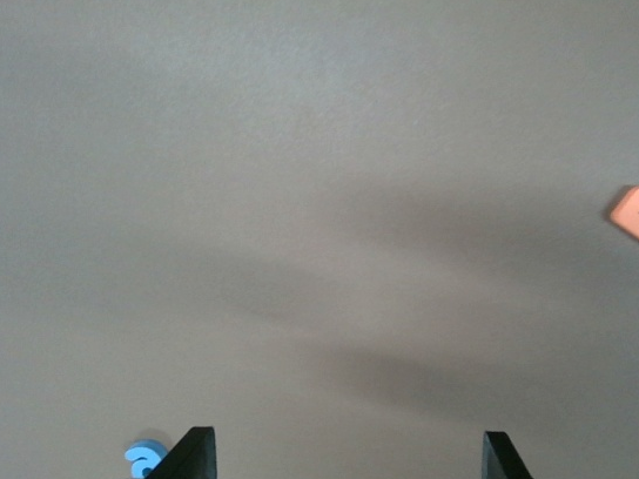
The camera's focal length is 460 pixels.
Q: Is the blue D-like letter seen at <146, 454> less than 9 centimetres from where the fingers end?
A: no
